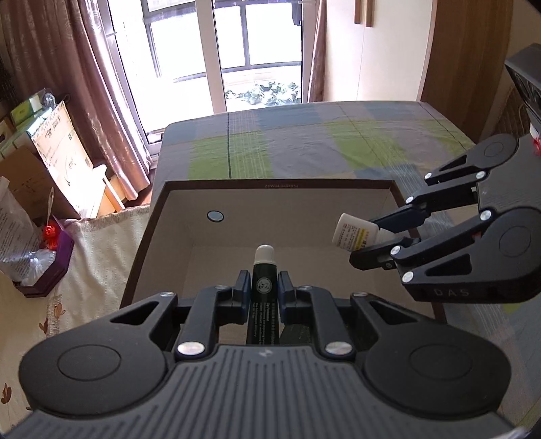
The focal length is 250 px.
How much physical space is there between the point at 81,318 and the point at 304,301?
0.722 metres

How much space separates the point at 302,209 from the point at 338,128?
0.341 m

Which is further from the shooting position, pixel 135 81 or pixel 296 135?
pixel 135 81

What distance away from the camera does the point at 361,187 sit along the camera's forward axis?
25.1 centimetres

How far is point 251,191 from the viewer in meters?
0.263

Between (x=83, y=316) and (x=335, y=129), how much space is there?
0.819 metres

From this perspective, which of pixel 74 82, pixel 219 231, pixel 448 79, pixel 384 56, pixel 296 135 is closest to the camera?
pixel 219 231

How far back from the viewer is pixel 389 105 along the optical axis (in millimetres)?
624

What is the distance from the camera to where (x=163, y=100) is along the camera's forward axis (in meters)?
1.583

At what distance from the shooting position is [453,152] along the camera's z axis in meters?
0.477

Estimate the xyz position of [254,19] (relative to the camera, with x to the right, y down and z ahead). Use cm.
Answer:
(-11.3, -210.7, 210.9)

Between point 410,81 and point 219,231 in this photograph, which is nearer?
point 219,231

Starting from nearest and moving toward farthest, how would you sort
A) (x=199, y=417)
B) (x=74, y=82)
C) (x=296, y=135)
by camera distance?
(x=199, y=417) → (x=296, y=135) → (x=74, y=82)

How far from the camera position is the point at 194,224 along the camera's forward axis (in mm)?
305

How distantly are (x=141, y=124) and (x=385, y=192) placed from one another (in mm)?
1790

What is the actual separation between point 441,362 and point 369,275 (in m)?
0.274

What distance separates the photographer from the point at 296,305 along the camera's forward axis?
10.1cm

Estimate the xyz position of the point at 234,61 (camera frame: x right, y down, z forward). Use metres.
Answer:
(-0.362, -1.827, 2.586)

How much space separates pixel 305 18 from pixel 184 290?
1.642 meters

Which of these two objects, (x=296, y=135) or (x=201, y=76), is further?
(x=201, y=76)

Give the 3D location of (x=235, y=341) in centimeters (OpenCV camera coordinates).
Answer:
(-3.2, 13.8, 24.8)

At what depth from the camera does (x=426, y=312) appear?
0.168 m

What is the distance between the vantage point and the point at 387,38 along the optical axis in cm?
68.9
